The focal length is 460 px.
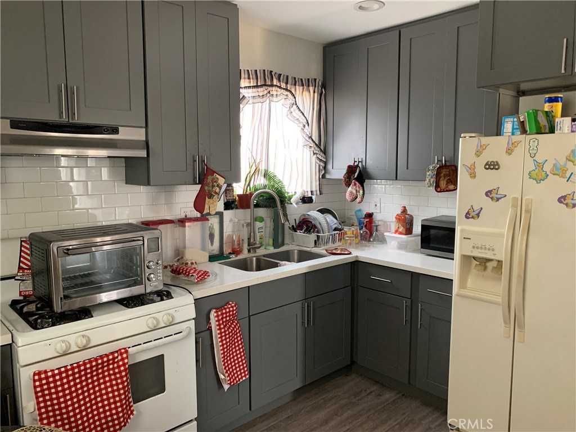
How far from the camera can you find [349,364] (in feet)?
10.8

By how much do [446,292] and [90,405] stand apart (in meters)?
1.93

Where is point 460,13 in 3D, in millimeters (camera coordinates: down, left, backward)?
(-1256, -1071, -2855)

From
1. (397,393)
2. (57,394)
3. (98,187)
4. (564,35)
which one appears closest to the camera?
(57,394)

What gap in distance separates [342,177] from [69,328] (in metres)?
2.34

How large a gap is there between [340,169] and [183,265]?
156cm

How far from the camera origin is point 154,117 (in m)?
2.44

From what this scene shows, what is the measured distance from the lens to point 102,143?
7.39 feet

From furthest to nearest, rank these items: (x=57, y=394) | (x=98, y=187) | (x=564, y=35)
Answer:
(x=98, y=187) → (x=564, y=35) → (x=57, y=394)

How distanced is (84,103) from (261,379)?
5.78ft

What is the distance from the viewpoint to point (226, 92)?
2771 millimetres

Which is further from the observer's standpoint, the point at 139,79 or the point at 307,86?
the point at 307,86

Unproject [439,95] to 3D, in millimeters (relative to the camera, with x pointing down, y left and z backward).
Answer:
(-784, -989, -3008)

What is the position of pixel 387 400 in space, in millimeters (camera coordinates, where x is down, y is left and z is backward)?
(1192, -646, -2982)

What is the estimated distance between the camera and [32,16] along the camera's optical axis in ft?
6.54

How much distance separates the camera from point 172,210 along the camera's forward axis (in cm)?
288

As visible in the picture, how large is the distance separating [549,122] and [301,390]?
2145 millimetres

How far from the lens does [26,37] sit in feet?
6.51

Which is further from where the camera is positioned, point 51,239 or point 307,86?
point 307,86

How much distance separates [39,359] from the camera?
5.77ft

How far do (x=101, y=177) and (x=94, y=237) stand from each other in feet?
2.18

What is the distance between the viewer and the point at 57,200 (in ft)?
7.93

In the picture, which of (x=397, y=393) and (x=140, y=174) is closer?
(x=140, y=174)
